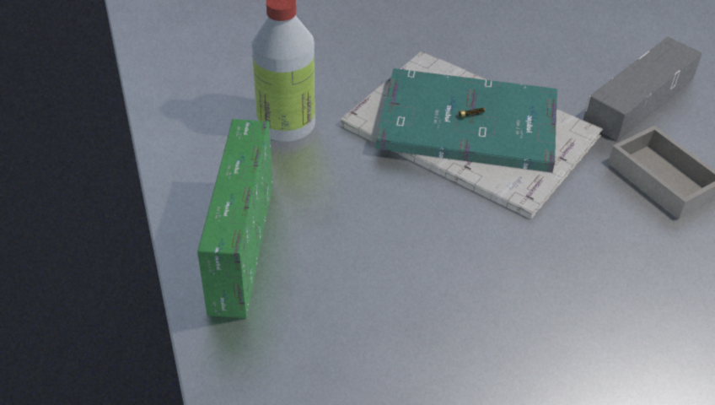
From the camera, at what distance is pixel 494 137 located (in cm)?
97.3

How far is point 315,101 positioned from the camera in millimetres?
1046

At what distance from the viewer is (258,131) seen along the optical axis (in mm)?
872

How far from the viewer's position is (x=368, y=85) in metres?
1.070

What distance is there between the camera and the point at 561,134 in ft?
3.278

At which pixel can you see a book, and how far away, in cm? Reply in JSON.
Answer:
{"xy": [475, 137], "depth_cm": 97.1}

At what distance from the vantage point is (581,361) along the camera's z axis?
795 millimetres

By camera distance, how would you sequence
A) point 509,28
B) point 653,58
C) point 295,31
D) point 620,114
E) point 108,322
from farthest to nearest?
point 108,322
point 509,28
point 653,58
point 620,114
point 295,31

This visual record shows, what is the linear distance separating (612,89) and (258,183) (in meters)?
0.427

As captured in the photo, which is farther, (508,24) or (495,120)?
(508,24)

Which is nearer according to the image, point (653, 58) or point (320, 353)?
point (320, 353)

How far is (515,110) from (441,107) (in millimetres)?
82

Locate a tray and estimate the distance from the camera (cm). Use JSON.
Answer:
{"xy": [664, 171], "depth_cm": 97.0}

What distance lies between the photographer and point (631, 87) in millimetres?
1015

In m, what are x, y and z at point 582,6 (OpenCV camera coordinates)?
(0.298, -0.260, 1.203)

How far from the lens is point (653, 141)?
0.992 meters

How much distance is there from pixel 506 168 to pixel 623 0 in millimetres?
402

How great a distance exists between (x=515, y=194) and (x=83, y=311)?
1132mm

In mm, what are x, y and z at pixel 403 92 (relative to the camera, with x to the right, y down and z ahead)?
(52, -124, 1025)
